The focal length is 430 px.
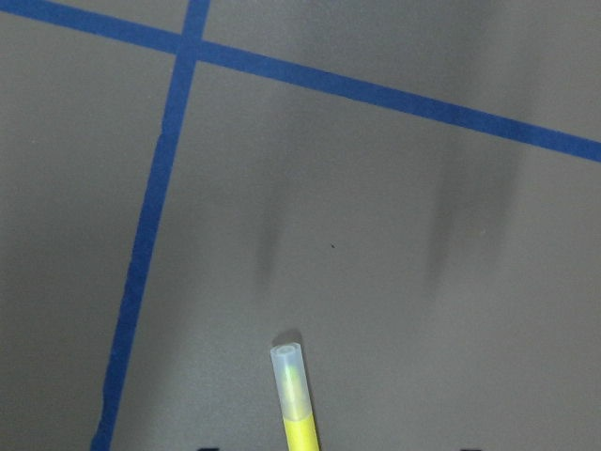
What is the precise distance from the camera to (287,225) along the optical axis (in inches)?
8.76

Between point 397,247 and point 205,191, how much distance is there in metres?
0.103

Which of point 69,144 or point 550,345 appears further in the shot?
point 550,345

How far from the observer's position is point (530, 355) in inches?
9.26

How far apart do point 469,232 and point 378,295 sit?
0.058 m

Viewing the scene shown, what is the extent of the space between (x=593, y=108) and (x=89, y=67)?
0.839 ft

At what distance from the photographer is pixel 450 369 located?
0.767 feet

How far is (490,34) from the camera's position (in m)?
0.218

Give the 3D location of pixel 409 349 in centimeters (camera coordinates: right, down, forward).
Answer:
(5.8, 6.7, 23.2)

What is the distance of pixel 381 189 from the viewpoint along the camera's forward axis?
8.78 inches

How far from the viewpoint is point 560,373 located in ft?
0.778

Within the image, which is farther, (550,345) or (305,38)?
(550,345)

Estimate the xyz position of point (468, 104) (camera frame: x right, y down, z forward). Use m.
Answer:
(0.085, -0.061, 0.221)

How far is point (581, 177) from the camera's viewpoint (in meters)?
0.227

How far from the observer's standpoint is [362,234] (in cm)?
22.5

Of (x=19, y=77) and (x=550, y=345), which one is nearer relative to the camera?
(x=19, y=77)

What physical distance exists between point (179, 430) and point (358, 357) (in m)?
0.102

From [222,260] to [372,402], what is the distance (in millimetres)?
111

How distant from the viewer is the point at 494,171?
0.225 metres

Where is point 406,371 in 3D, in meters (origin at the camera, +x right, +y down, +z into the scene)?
(0.057, 0.079, 0.233)

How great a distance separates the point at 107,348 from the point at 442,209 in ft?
0.616
